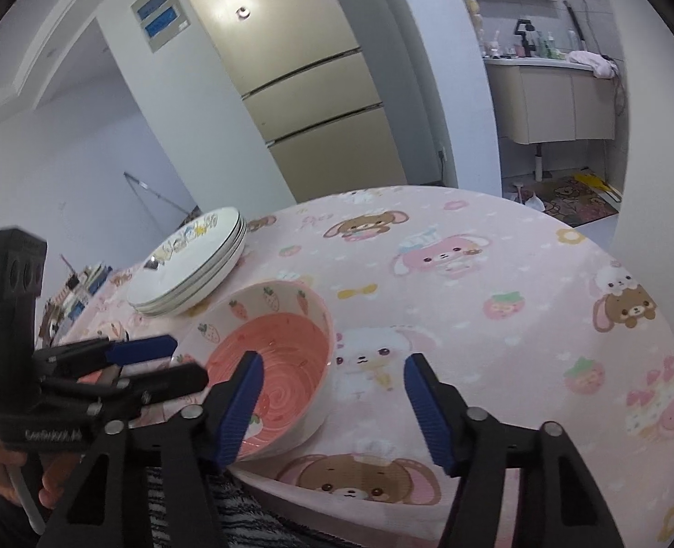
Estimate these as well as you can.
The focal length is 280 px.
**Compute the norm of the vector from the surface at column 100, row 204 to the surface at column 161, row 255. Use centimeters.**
271.6

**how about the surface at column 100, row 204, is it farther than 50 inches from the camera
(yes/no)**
yes

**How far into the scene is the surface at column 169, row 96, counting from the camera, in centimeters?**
132.0

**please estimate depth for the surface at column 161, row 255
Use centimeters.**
40.1

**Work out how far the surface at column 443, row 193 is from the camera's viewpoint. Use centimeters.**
31.4

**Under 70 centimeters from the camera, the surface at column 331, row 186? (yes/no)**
no

